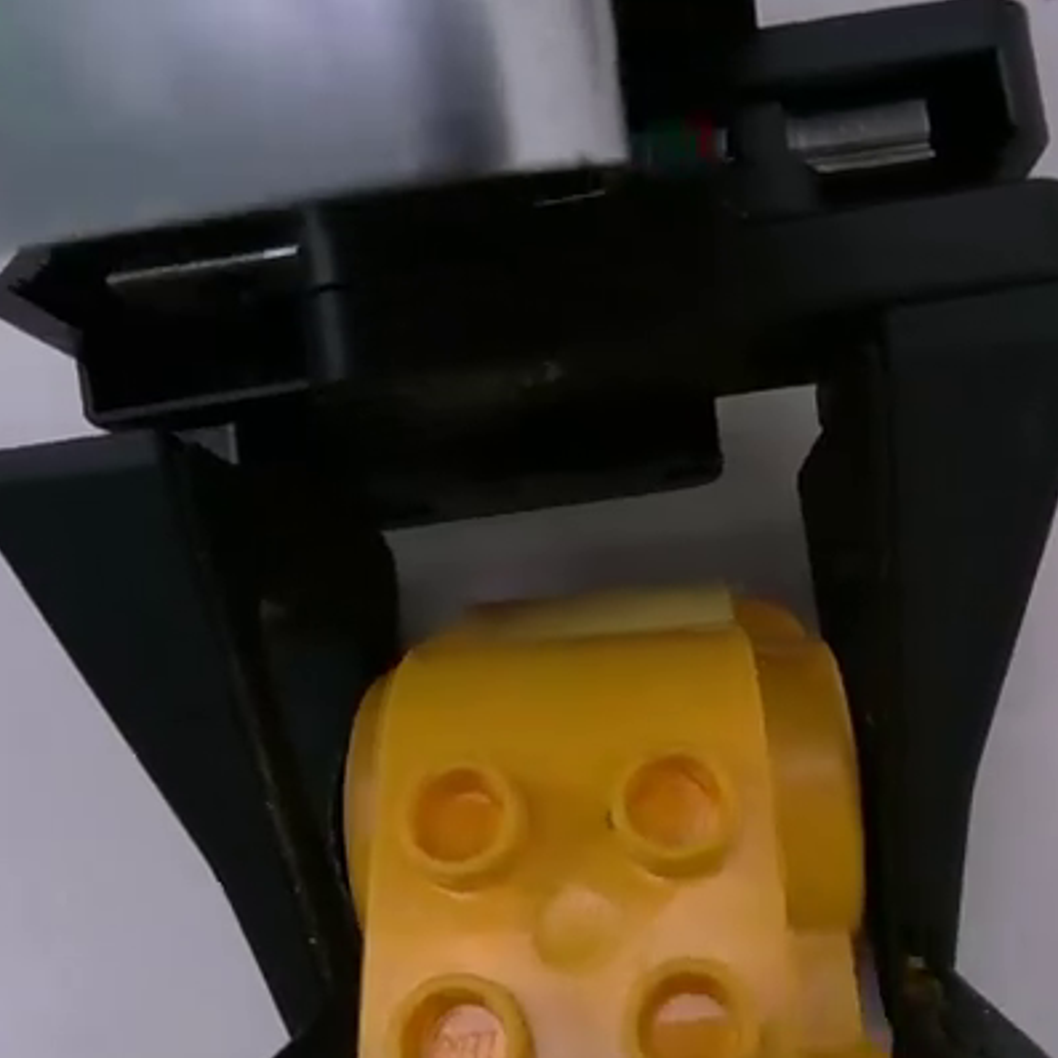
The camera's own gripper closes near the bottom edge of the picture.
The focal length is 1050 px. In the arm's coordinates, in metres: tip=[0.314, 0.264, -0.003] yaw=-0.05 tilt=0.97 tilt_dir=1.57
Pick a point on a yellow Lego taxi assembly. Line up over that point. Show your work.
Yellow Lego taxi assembly: at (574, 998)
Where the gripper would land: (658, 1021)
Offset right in the picture: about -0.005 m
Offset up in the picture: about -0.001 m
Picture right, in the arm's axes = (cos(yaw), sin(yaw)) = (cos(-0.05), sin(-0.05)) = (0.999, -0.050)
Picture up, in the arm's axes = (-sin(yaw), cos(yaw)) = (0.050, 0.999)
Move = offset right * picture right + offset up * picture up = -0.005 * (0.999, -0.050) + (-0.001) * (0.050, 0.999) = (-0.005, -0.001) m
Target = tip + move = (0.314, 0.264) + (-0.005, -0.001) = (0.309, 0.263) m
Distance to move = sqrt((-0.005)^2 + (-0.001)^2) = 0.005 m
Already lined up (within 0.02 m)? 0.005 < 0.02, so yes
